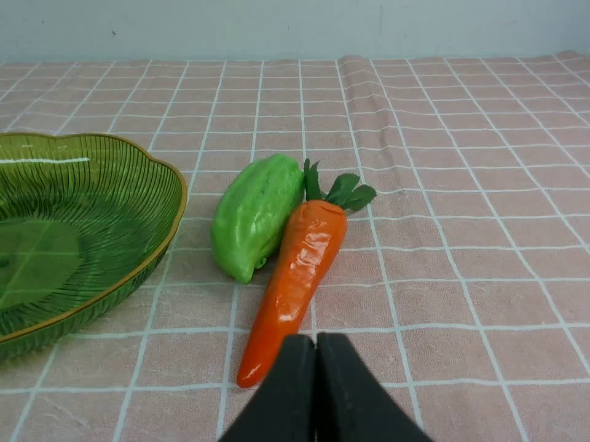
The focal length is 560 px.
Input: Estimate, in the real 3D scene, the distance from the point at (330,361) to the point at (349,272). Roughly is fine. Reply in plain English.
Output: That's roughly 270 millimeters.
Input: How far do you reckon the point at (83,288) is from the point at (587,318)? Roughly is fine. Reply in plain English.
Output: It's about 308 millimeters.
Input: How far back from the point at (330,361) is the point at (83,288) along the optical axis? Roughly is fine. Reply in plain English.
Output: The point at (83,288) is 256 millimeters farther back.
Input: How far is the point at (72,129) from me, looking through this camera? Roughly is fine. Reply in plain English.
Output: Looks like 556 millimeters.
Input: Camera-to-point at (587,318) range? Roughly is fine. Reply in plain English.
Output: Depth: 328 millimeters.
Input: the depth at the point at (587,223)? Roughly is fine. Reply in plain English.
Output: 415 millimeters, roughly.
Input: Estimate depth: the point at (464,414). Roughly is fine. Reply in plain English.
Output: Close to 273 millimeters.
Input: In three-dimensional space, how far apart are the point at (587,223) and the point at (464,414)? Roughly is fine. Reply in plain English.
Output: roughly 216 millimeters
